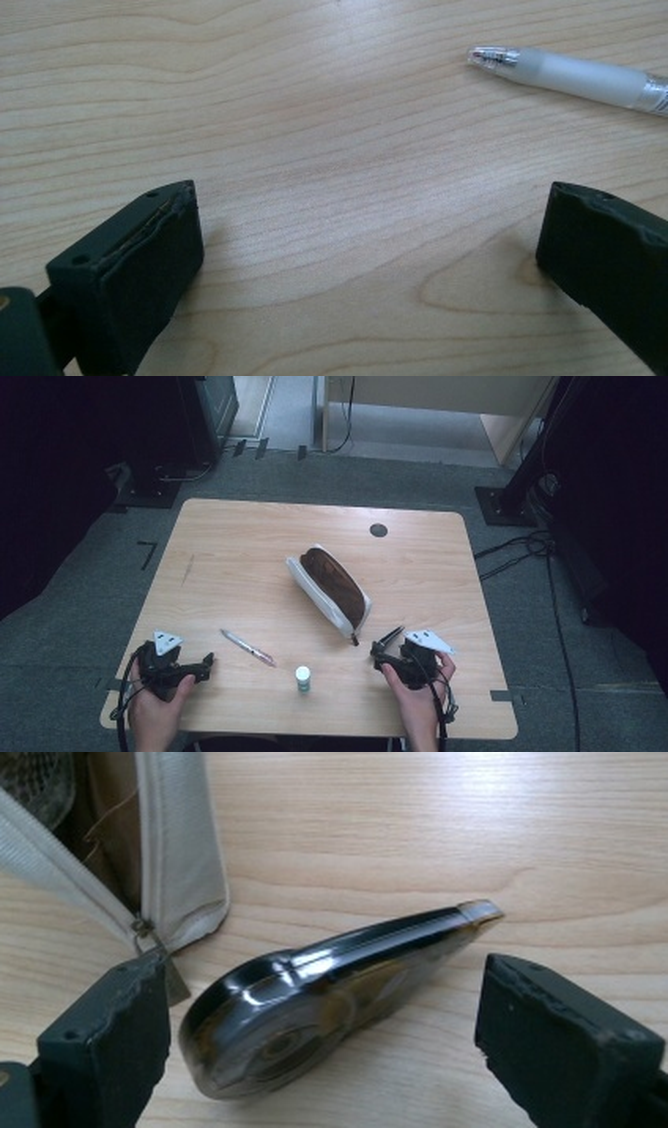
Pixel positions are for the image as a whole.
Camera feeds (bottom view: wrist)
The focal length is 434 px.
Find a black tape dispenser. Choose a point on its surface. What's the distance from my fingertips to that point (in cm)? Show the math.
Where the fingertips would meet: at (321, 977), depth: about 11.2 cm
Black tape dispenser: at (314, 1003), depth: about 10.8 cm
Forward = object depth - fingertip depth = 10.8 - 11.2 = -0.4 cm
Right of the fingertips: about -0.2 cm
Down from the fingertips: about 0.6 cm
Distance = sqrt(forward^2 + right^2 + down^2) = sqrt((-0.4)^2 + (-0.2)^2 + 0.6^2) = 0.7 cm
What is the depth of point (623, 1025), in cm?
6.4
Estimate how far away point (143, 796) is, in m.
0.118
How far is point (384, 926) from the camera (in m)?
0.119
